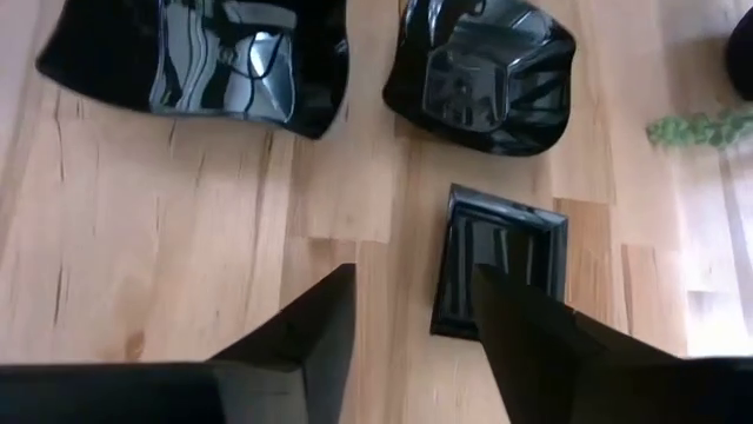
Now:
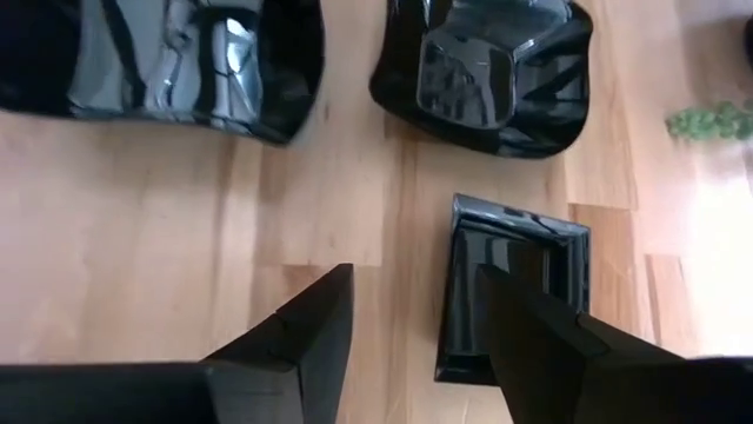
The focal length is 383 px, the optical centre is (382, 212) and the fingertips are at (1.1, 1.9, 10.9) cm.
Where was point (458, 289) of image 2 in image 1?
[451, 266]
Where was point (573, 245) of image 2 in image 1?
[554, 232]
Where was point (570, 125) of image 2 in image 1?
[549, 129]
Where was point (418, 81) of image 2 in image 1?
[424, 91]
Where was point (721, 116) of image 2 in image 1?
[695, 125]
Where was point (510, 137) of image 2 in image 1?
[498, 138]
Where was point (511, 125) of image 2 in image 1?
[501, 128]
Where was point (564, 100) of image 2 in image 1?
[540, 109]
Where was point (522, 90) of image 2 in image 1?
[510, 99]
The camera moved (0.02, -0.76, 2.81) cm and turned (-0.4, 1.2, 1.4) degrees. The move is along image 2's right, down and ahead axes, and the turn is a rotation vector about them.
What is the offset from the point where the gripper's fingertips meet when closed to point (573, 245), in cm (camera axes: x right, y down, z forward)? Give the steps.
Same point in image 1: (554, 232)
Lens distortion: small
With the camera's turn undone = (554, 232) rotated by (0.4, -1.2, -1.4) degrees = (545, 225)
Parallax in x = 545 − 573 = -28 px
Pixels from centre = 545 − 382 = 163 px
Depth = (focal length × move right − pixels from centre × move ahead) / parallax = (383 × 0.02 − 163 × 2.81) / (-28) = (7.66 − 458.03) / (-28) = -450.37 / (-28) = 16.1 cm
Right of the camera = (x − centre x) × depth / focal length = (573 − 382) × 16.1 / 383 = 8.0 cm
Down from the camera = (y − centre y) × depth / focal length = (245 − 212) × 16.1 / 383 = 1.4 cm
Offset = (right, down, depth) − fingertips = (8.0, 1.4, 16.1) − (1.1, 1.9, 10.9) = (6.9, -0.5, 5.2) cm
Between the fingers? no
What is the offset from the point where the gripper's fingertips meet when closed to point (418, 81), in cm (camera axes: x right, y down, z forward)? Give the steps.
Same point in image 1: (424, 91)
Lens distortion: small
With the camera's turn undone = (424, 91) rotated by (0.4, -1.2, -1.4) degrees = (413, 87)
Parallax in y = 87 − 81 = 6 px, too small to triangulate
Depth by eye ≈ 13.5 cm
Right of the camera = (x − centre x) × depth / focal length = (418 − 382) × 13.5 / 383 = 1.3 cm
Down from the camera = (y − centre y) × depth / focal length = (81 − 212) × 13.5 / 383 = -4.6 cm
Offset = (right, down, depth) − fingertips = (1.3, -4.6, 13.5) − (1.1, 1.9, 10.9) = (0.2, -6.5, 2.6) cm
Between the fingers? no
